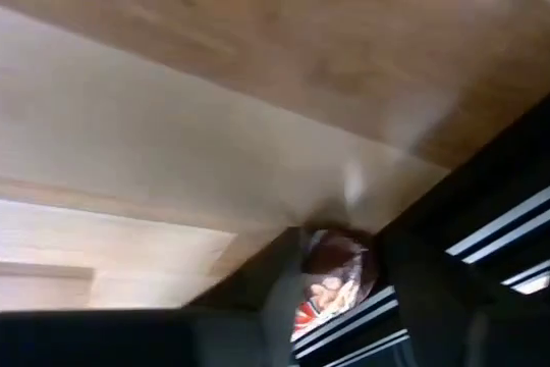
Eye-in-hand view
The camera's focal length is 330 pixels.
[INFO] gripper tip distance to the red-brown candy bar located at (332, 277) (m): 0.015
[INFO] gripper tip distance to the black rail located at (475, 220) (m): 0.038
